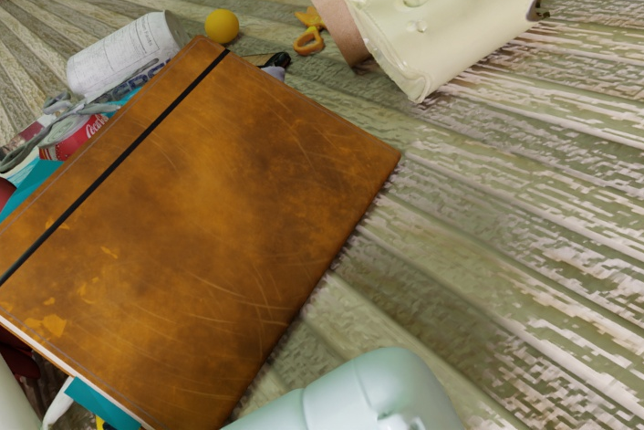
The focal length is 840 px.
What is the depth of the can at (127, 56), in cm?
97.6
